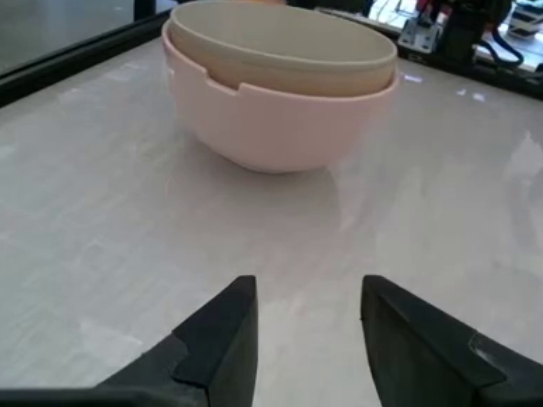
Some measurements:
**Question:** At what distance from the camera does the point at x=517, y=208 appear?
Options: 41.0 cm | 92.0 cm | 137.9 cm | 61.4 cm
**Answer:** 41.0 cm

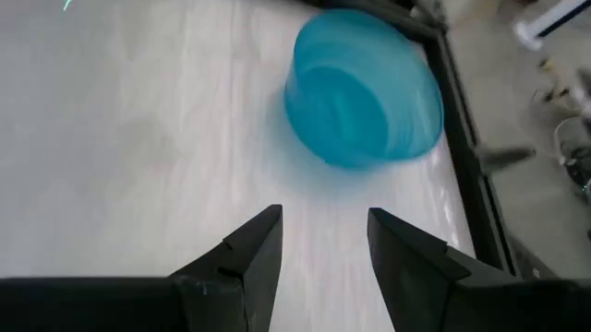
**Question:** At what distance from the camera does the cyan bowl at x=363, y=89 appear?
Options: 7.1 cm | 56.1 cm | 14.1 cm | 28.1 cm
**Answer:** 28.1 cm

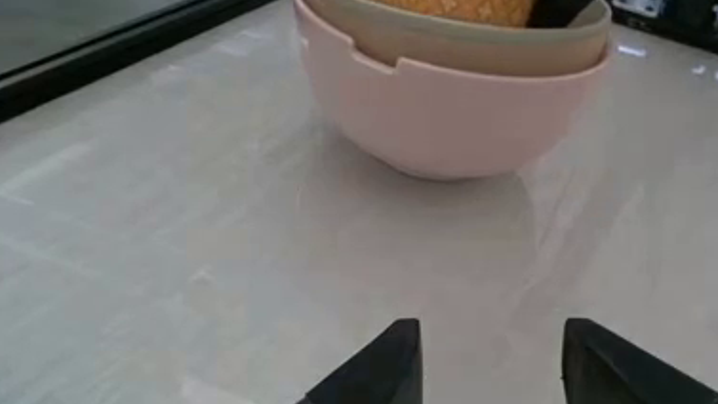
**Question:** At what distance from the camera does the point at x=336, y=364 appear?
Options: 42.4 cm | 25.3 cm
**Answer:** 25.3 cm

